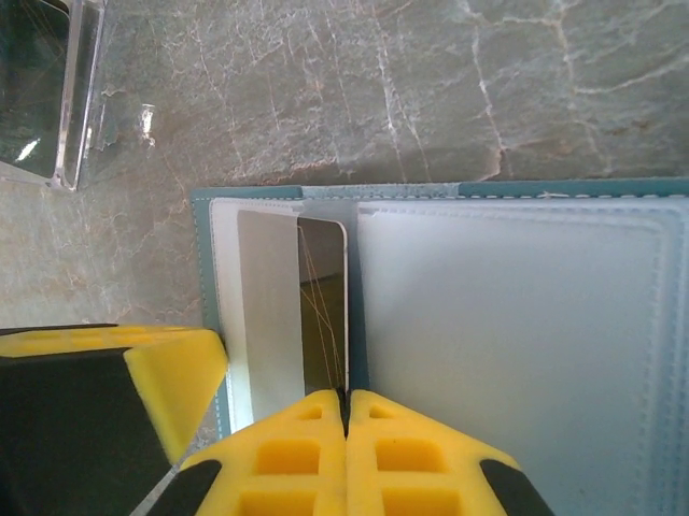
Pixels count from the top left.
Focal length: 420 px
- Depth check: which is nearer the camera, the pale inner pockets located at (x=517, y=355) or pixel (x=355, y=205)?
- Pretty sure it's the pale inner pockets located at (x=517, y=355).
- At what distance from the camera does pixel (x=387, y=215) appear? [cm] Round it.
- Close to 9 centimetres.
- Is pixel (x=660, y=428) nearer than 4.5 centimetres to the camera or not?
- No
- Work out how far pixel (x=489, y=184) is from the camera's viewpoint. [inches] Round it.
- 3 inches or so.
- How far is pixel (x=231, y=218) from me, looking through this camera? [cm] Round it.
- Looks like 13 centimetres.
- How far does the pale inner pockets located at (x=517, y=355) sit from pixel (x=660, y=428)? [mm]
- It's about 23 millimetres.
